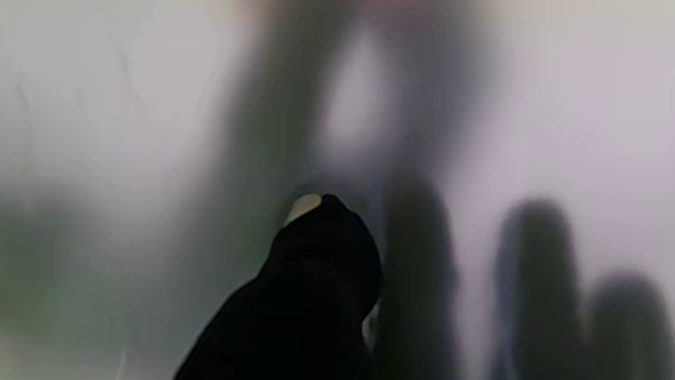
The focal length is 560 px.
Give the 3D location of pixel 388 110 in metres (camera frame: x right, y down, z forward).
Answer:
(0.013, -0.019, 0.137)

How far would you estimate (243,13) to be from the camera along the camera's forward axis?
144mm

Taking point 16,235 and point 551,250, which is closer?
point 551,250

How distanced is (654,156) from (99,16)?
13.5 centimetres

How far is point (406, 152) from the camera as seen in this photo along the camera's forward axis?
13.5 cm

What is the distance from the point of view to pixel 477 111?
0.437 feet

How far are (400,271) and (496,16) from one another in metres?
0.066

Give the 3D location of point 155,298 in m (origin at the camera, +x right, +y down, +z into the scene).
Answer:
(-0.043, 0.026, 0.139)

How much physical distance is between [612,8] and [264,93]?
0.086 m

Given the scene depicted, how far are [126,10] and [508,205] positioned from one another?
10.2cm

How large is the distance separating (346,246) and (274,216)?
0.070 ft

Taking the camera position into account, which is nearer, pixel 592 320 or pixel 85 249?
pixel 592 320

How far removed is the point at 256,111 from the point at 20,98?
55 millimetres

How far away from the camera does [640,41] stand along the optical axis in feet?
0.422

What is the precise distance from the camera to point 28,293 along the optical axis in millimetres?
143

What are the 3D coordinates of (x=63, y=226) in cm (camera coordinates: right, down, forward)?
(-6.4, 0.9, 14.3)

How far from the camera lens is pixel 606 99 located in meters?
0.128

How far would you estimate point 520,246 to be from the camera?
12.5 cm

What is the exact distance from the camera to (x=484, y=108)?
13.3cm

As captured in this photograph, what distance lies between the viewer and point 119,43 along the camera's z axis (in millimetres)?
145

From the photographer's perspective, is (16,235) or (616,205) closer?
(616,205)
